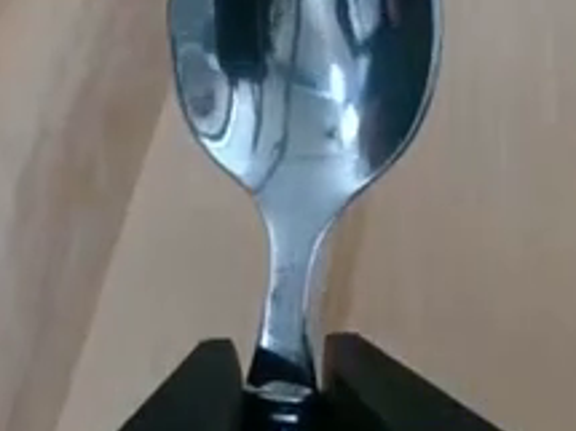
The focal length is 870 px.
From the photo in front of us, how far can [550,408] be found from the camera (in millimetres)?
147

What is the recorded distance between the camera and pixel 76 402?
0.484ft

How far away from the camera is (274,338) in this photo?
0.107 metres

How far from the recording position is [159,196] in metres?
0.169

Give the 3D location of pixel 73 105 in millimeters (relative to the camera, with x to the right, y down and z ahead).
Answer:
(-46, -24, 182)

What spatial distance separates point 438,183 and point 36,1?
0.102m

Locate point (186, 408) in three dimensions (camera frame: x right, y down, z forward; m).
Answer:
(-0.010, 0.018, 0.081)

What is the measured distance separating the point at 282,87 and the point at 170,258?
0.063 metres

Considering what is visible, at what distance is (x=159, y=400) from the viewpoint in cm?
8.4

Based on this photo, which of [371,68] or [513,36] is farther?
[513,36]

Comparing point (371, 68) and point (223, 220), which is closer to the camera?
point (371, 68)

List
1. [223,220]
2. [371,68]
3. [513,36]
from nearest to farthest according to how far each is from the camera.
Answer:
[371,68] < [223,220] < [513,36]

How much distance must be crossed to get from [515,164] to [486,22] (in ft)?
0.120

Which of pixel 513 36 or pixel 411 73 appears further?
pixel 513 36

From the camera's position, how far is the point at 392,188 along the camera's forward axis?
0.169 m

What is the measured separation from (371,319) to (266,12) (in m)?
0.067

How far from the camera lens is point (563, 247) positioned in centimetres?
16.2

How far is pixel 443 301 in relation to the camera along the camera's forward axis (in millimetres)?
157

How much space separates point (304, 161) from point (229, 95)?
13 millimetres

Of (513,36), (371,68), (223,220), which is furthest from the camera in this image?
(513,36)

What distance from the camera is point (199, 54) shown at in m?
0.110

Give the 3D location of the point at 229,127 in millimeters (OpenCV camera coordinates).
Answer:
(-8, -11, 110)

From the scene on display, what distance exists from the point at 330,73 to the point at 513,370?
0.069m
